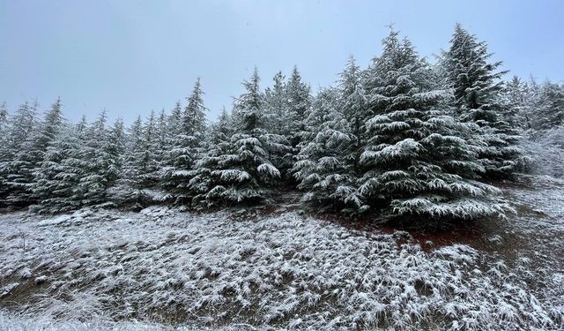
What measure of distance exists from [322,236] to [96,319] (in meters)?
6.03

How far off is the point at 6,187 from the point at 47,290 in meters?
18.2

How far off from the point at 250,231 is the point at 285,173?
6595mm

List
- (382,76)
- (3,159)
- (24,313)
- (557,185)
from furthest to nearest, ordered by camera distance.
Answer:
(3,159) → (557,185) → (382,76) → (24,313)

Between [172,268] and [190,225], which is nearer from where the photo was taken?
[172,268]

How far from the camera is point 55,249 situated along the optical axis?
8.84 metres

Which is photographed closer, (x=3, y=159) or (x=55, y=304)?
(x=55, y=304)

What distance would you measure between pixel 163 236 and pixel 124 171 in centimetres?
748

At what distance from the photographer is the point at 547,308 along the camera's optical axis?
4766 mm

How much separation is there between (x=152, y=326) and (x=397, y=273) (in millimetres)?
5507

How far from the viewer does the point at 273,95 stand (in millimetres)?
17469

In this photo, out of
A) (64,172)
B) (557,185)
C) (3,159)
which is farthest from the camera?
(3,159)

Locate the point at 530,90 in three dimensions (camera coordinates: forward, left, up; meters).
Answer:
(28.80, -29.34, 8.86)

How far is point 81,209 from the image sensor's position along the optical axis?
13.2 m

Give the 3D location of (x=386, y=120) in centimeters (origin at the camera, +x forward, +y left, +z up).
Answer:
(859, -369, 159)

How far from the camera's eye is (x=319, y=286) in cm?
581

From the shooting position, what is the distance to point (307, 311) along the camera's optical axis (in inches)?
205

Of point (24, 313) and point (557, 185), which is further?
point (557, 185)

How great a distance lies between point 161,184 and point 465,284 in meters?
13.7

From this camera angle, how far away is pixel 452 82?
13.6 metres

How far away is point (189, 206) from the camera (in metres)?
12.4

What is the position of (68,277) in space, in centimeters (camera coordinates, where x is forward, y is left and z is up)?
(708, 622, -326)

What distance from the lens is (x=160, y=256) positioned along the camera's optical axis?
7.73m
